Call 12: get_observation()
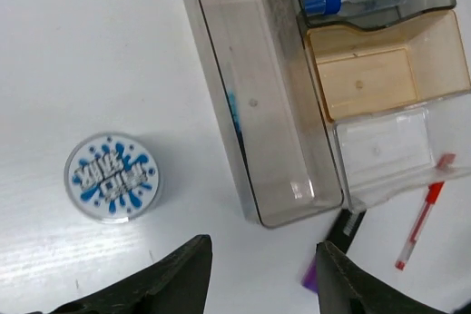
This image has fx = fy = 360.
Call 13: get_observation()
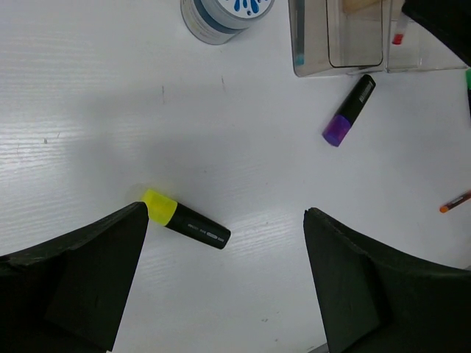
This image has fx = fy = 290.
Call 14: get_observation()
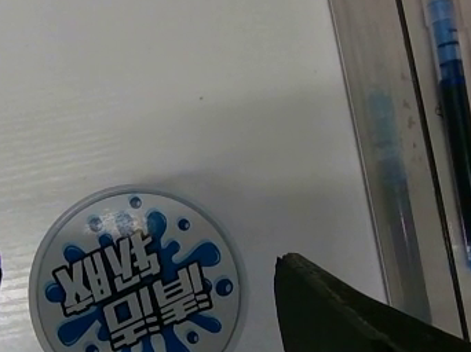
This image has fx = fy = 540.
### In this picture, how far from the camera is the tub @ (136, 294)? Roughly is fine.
The picture puts the tub @ (136, 294) at a depth of 157 mm.

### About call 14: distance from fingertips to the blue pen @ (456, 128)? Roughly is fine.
The blue pen @ (456, 128) lies roughly 152 mm from the fingertips.

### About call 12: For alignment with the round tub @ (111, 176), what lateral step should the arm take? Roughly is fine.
In the left-right direction, the round tub @ (111, 176) is displaced from the claw by 109 mm left.

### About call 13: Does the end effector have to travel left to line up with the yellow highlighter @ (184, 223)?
Yes

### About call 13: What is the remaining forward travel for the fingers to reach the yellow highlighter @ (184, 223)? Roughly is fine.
The remaining forward travel before the fingers are even with the yellow highlighter @ (184, 223) is 68 mm.

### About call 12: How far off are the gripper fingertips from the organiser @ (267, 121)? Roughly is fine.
The organiser @ (267, 121) sits 224 mm from the gripper's fingertips.

